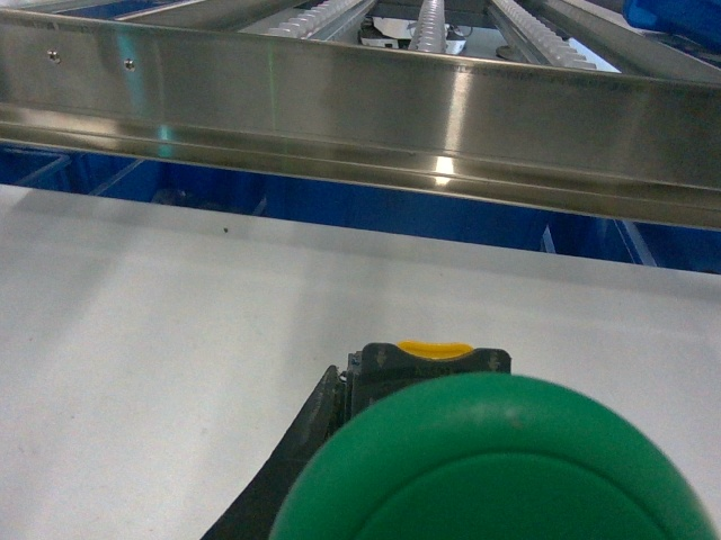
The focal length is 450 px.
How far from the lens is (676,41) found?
0.434 metres

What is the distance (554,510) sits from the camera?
0.051 metres

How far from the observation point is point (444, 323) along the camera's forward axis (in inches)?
14.23

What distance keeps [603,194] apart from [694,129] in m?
0.068

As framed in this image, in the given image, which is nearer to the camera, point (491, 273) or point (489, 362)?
point (489, 362)

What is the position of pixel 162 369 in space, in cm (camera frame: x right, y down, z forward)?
(-14.8, 6.6, 31.9)

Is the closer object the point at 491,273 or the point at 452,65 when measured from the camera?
the point at 452,65

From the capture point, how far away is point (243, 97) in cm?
32.0

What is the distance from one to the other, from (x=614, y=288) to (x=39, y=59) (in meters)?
0.493

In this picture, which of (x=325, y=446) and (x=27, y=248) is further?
(x=27, y=248)

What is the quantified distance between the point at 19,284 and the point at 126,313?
0.101 meters

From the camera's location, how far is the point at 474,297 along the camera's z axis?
0.382 meters

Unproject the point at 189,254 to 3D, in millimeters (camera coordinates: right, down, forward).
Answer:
(-160, -20, 399)

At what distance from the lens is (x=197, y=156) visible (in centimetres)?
35.0

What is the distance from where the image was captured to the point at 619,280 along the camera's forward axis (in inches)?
16.16

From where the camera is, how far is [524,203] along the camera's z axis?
336mm

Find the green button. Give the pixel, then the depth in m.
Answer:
(497, 467), 0.053 m

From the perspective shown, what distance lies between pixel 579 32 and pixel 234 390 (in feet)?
2.137
